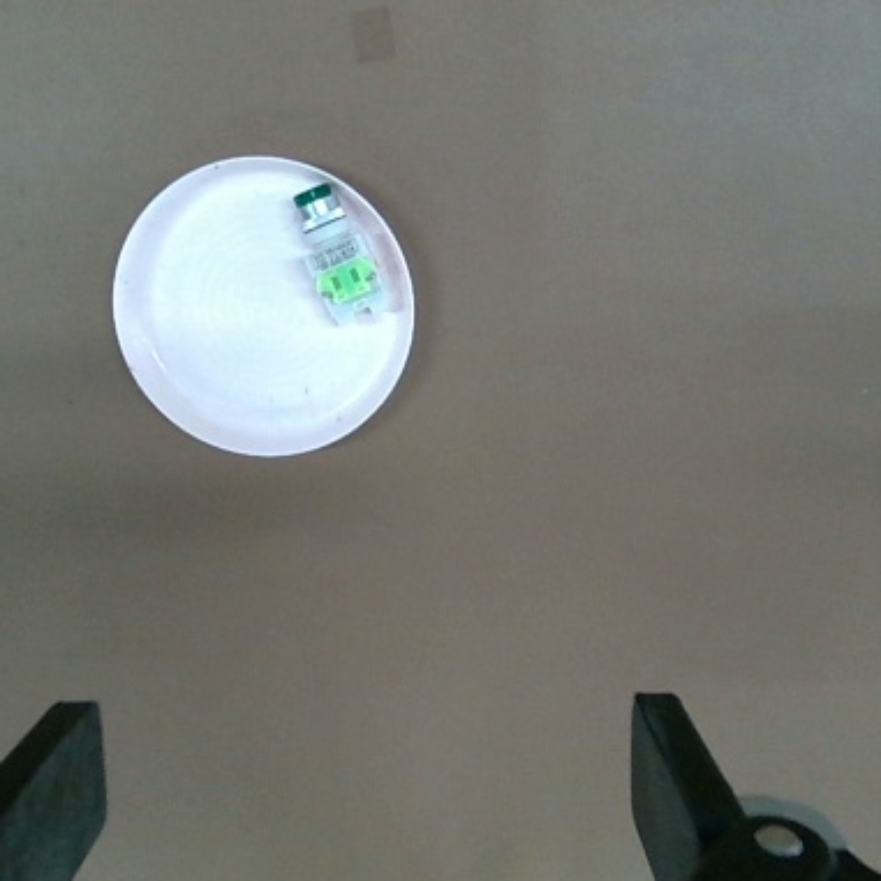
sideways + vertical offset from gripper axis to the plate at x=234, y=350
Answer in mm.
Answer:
Go 114 millimeters left and 44 millimeters up.
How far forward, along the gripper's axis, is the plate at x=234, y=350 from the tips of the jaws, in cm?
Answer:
40.6 centimeters ahead.
